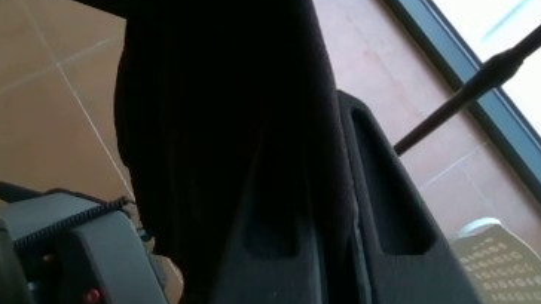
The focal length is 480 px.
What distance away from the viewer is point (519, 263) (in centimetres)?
103.4

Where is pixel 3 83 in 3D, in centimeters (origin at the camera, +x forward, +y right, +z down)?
(125.6, -69.7, -17.9)

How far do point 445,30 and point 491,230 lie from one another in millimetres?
808

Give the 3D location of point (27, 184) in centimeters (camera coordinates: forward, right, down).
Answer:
(119.4, -59.7, 8.0)

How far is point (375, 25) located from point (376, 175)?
59.76 inches

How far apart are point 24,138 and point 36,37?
29.2cm

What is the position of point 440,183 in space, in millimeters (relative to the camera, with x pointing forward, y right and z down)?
(1396, 499, 91)

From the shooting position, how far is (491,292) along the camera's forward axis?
3.867ft

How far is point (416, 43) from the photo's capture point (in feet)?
5.056

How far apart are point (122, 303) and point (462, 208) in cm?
96.0

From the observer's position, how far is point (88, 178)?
4.007 ft

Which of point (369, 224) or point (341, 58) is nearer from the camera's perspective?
point (369, 224)

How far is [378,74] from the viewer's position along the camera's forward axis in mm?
1482

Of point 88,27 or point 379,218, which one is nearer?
point 379,218

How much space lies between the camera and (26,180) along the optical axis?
1.196m

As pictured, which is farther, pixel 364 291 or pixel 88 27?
pixel 88 27

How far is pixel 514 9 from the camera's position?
137.7 centimetres

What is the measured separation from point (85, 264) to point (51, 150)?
0.418 m

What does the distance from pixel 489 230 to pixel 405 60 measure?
730 mm

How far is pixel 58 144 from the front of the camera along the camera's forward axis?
4.046 ft

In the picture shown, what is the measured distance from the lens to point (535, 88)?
1.441 m
